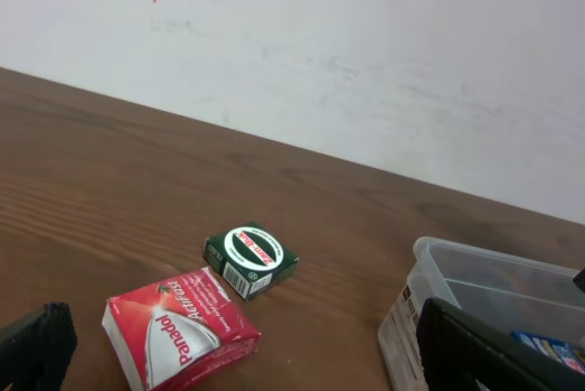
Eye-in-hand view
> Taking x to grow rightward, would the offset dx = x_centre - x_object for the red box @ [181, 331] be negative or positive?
positive
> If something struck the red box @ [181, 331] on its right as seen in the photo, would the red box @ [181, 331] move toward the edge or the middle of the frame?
the edge
